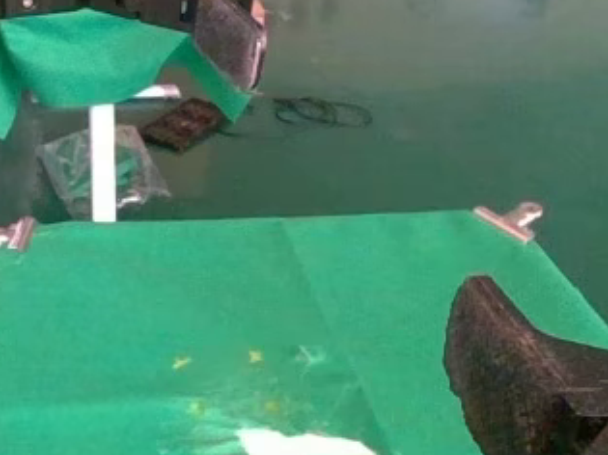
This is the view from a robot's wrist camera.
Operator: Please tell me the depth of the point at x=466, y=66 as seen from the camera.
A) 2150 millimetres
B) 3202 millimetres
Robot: B
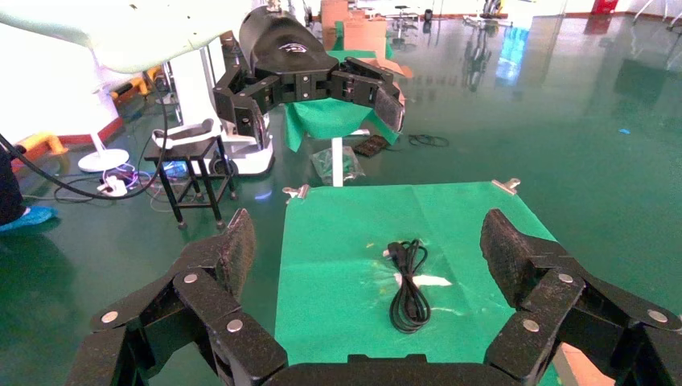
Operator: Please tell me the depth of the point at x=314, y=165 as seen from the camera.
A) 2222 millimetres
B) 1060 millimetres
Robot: A
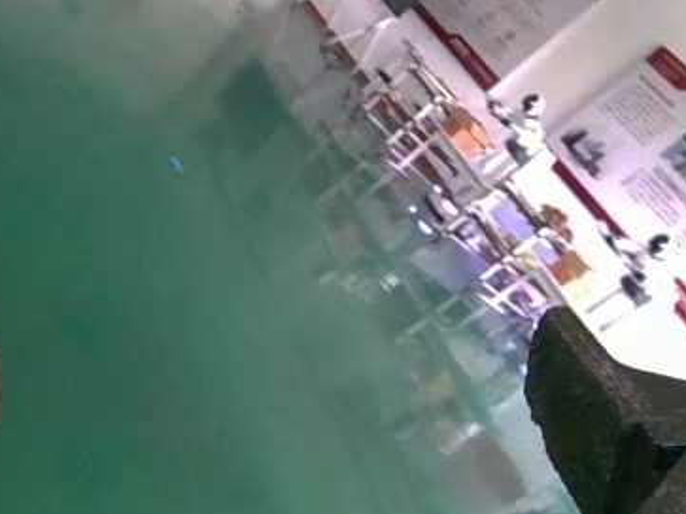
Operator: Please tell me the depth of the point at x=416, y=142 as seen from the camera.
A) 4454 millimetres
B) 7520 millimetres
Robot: B
